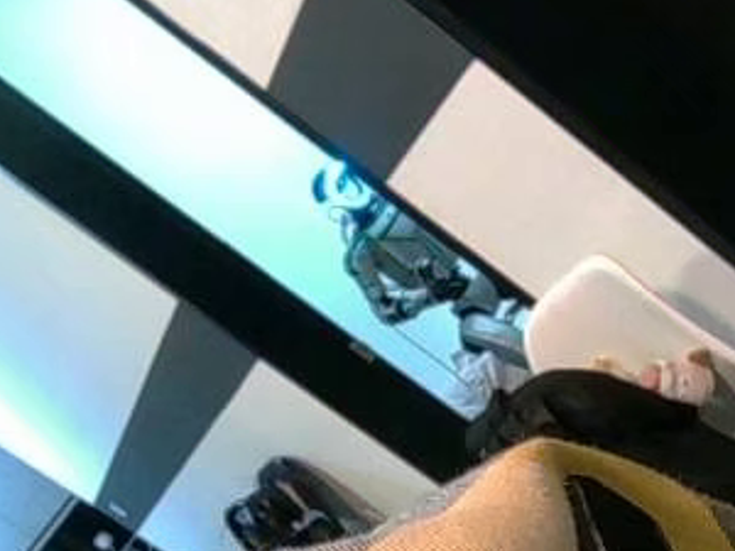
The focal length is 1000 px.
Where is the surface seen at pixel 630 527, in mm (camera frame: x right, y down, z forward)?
(26, 24, 92)

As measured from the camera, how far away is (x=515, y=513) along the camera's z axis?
3.67 inches

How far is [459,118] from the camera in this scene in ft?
4.292

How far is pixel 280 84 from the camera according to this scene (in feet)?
4.693

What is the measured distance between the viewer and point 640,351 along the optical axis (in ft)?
3.888

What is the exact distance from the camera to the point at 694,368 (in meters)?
1.135

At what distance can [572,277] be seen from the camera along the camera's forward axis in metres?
1.232

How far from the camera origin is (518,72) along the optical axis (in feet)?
3.937

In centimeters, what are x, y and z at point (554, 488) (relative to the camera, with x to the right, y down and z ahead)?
(2.0, 2.2, 10.1)

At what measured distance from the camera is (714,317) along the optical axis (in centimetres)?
132.2

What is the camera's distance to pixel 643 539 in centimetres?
8.9
